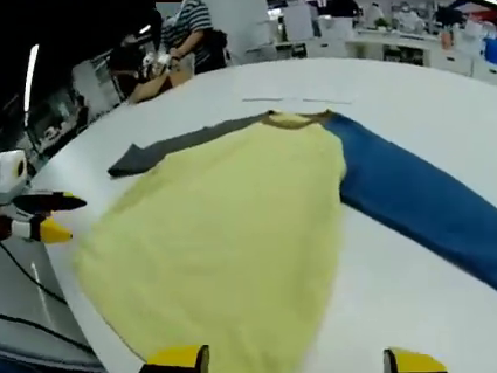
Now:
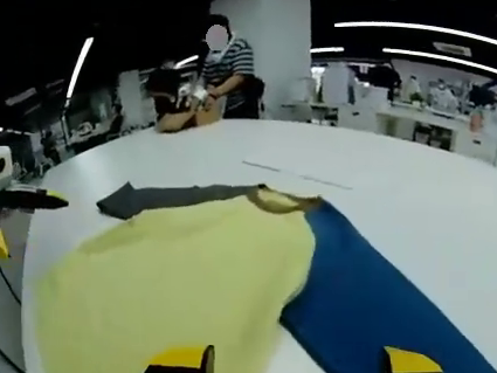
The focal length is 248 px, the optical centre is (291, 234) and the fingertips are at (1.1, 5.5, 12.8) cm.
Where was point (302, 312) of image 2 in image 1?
[354, 193]
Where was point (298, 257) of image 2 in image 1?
[331, 156]
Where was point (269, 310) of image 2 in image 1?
[326, 202]
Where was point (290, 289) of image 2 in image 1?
[337, 180]
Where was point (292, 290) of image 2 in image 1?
[339, 180]
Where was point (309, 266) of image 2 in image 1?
[344, 160]
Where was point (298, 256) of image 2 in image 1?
[331, 155]
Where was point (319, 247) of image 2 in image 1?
[346, 146]
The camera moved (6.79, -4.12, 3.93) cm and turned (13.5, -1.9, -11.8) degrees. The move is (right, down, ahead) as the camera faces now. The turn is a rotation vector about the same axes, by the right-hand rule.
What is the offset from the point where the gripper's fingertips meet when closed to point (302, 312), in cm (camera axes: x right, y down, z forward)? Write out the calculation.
Same point in image 1: (354, 193)
Lens distortion: small
Without the rotation = (354, 193) rotated by (-13.5, 1.9, 11.8) degrees = (364, 266)
Parallax in x = 364 - 302 = 62 px
Pixels from centre = 364 - 291 = 73 px
Depth = (focal length · move right - pixels from centre · move ahead) / parallax = (248 · 6.79 - 73 · 3.93) / 62 = (1683.92 - 286.89) / 62 = 1397.03 / 62 = 22.5 cm
Right of the camera ≈ 1.1 cm
Down from the camera ≈ 7.3 cm
From the fingertips = (right, down, depth) - fingertips = (1.1, 7.3, 22.5) - (1.1, 5.5, 12.8) = (0.0, 1.8, 9.7) cm
Would the fingertips close on that exact spot? no
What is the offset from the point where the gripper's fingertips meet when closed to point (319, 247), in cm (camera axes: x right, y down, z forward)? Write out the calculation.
Same point in image 1: (346, 146)
Lens distortion: too large to triangulate
Estimated depth ≈ 29.6 cm
Right of the camera = (x - centre x) · depth / focal length = (319 - 291) · 29.6 / 248 = 3.3 cm
Down from the camera = (y - centre y) · depth / focal length = (247 - 234) · 29.6 / 248 = 1.6 cm
From the fingertips = (right, down, depth) - fingertips = (3.3, 1.6, 29.6) - (1.1, 5.5, 12.8) = (2.2, -3.9, 16.8) cm
Would the fingertips close on that exact spot? no
